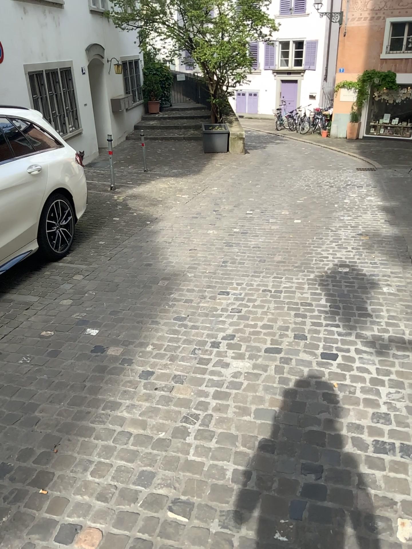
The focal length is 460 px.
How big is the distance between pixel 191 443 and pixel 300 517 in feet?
1.93

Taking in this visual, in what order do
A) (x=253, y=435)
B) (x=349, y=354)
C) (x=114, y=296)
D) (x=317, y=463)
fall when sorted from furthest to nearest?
(x=114, y=296) → (x=349, y=354) → (x=253, y=435) → (x=317, y=463)

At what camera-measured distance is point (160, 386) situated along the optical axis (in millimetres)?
2553

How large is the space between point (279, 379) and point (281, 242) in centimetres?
250

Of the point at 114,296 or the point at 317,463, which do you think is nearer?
the point at 317,463

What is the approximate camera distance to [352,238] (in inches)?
194

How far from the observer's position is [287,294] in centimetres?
362

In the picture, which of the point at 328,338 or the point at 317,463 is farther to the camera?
the point at 328,338

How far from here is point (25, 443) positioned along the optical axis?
2148mm

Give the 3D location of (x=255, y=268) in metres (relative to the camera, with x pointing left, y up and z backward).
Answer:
(-0.46, 0.00, -4.18)

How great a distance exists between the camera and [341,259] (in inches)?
170

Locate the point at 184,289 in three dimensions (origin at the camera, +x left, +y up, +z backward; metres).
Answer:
(0.17, -0.17, -3.78)

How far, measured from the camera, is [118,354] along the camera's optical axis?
2.88 meters

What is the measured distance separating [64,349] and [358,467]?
1877mm

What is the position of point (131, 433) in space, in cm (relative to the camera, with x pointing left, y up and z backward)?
(36, -79, -219)

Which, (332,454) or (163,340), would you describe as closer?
(332,454)

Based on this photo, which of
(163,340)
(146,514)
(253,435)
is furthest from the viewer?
(163,340)

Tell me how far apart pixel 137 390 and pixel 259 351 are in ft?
2.63

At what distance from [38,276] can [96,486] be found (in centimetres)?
258

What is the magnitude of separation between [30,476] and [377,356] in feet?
6.55

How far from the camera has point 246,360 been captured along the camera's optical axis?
2.76 meters

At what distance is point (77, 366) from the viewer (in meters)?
2.75

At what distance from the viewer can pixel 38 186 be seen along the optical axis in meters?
4.03
